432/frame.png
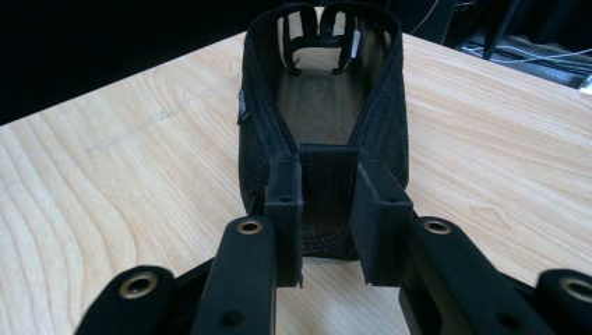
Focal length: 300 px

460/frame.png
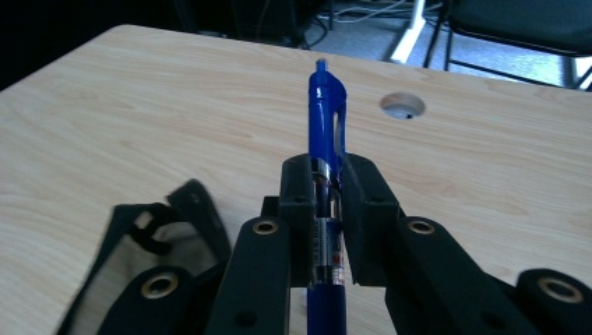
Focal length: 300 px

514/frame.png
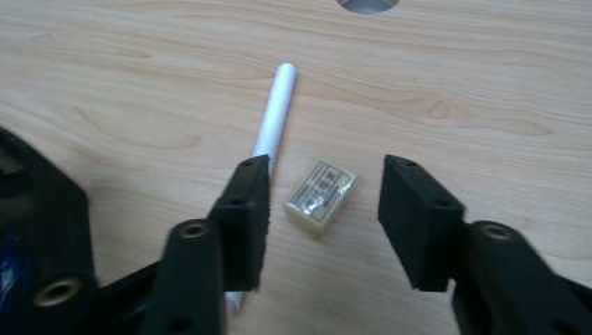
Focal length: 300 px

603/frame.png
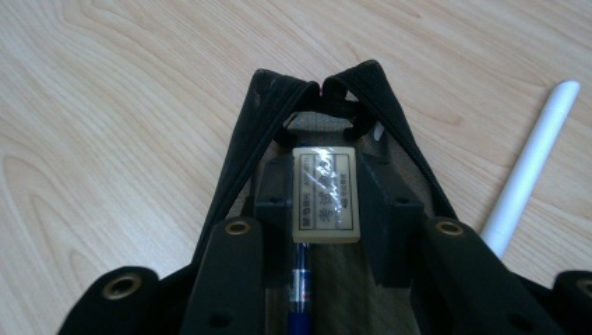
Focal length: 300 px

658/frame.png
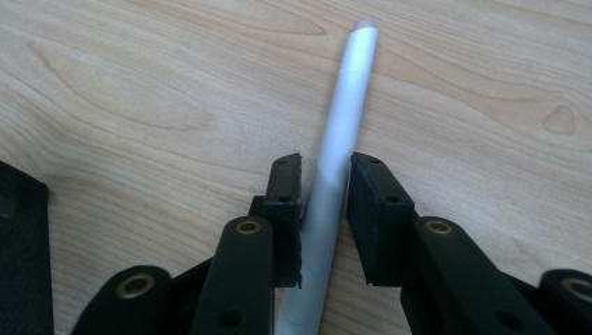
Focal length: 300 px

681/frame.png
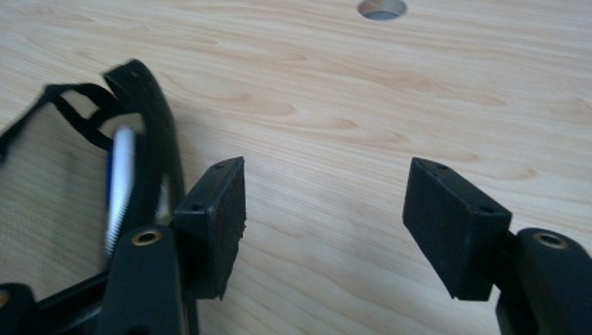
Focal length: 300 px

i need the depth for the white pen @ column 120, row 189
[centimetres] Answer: Approx. 19.0 cm
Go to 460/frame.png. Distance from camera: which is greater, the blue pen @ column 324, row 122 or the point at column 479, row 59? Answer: The point at column 479, row 59
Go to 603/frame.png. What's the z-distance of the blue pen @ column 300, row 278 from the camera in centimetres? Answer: Approx. 15.5 cm
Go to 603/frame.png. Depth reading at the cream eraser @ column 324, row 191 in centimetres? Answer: Approx. 9.8 cm
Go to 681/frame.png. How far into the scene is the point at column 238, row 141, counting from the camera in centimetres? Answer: Approx. 22.8 cm
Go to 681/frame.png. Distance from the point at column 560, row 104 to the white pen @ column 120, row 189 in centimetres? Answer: Approx. 30.9 cm
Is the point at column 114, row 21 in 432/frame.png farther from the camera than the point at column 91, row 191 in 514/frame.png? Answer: Yes
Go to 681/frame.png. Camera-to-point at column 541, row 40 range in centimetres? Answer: Approx. 26.0 cm
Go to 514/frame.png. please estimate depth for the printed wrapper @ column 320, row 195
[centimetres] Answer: Approx. 14.3 cm
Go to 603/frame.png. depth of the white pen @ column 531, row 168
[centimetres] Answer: Approx. 17.1 cm
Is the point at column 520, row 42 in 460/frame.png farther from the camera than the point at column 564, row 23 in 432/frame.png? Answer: No
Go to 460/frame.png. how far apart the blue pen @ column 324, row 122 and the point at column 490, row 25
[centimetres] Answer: Approx. 93.0 cm
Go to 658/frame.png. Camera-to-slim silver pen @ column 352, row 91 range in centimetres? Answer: Approx. 10.6 cm
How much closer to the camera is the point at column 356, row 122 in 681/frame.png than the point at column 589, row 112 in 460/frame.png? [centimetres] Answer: 8.3 cm
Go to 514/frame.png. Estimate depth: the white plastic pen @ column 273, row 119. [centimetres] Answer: Approx. 17.1 cm
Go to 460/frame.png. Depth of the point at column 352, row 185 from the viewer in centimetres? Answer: Approx. 8.7 cm
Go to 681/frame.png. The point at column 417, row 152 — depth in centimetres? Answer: Approx. 20.7 cm
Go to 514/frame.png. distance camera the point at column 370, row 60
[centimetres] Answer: Approx. 20.2 cm
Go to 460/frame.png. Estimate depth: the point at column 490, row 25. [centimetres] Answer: Approx. 80.2 cm
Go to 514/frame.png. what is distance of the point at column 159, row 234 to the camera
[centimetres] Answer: Approx. 15.2 cm
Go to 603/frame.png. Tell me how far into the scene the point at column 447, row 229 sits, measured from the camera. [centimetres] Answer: Approx. 7.3 cm
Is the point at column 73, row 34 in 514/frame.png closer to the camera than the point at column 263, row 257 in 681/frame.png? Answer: No
